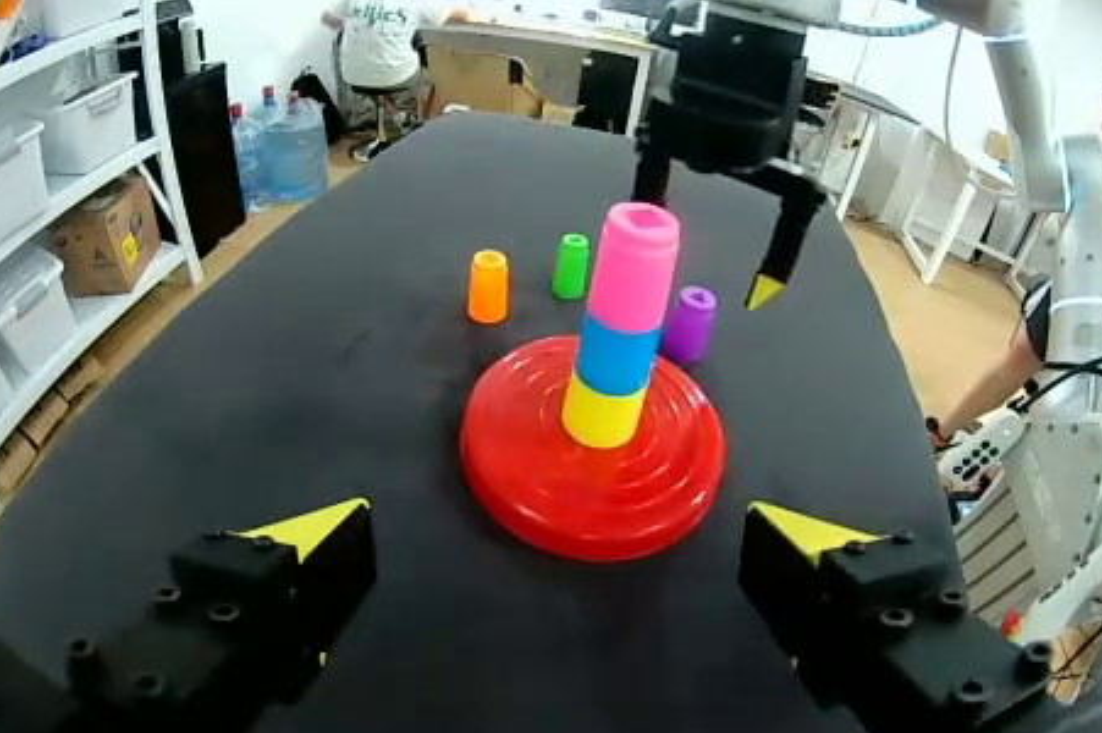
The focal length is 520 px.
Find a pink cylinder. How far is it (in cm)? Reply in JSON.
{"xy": [638, 247], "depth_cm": 22.8}
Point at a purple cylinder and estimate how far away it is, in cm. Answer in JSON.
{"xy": [687, 333], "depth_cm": 39.6}
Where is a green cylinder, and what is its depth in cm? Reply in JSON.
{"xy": [572, 247], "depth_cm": 43.9}
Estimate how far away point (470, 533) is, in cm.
27.3
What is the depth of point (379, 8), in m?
1.878
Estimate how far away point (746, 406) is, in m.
0.380
